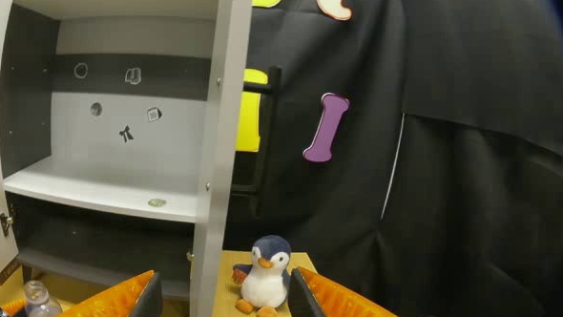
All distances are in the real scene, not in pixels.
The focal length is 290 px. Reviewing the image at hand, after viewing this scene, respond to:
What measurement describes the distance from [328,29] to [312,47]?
0.12 metres

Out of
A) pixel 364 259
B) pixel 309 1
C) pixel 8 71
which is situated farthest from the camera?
pixel 364 259

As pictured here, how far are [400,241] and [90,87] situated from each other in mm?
1307

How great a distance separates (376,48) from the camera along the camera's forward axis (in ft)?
3.42

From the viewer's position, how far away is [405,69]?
43.09 inches

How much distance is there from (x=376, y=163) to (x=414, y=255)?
46.9 centimetres

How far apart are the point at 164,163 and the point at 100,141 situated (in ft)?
0.67

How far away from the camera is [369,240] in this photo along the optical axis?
1267 mm

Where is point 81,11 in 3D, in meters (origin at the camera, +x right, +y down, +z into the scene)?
(-0.454, -0.433, 0.483)

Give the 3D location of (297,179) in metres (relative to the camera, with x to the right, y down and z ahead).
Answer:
(0.061, 0.090, 1.093)

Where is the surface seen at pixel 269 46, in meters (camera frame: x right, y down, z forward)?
(-0.022, -0.435, 0.921)

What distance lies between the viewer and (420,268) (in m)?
0.99

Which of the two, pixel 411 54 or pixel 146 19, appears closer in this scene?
pixel 146 19

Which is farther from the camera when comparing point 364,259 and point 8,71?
point 364,259

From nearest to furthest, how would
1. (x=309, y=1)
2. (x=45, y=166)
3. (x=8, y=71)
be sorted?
1. (x=8, y=71)
2. (x=45, y=166)
3. (x=309, y=1)

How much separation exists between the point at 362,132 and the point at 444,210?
48.6 cm

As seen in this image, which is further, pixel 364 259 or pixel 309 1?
pixel 364 259

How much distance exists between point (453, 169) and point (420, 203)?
8.79 inches

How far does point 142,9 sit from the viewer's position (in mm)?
529

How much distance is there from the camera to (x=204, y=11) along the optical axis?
0.57m

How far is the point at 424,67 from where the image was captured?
3.346 feet

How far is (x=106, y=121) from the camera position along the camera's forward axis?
690 mm

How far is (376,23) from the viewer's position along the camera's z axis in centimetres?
100.7
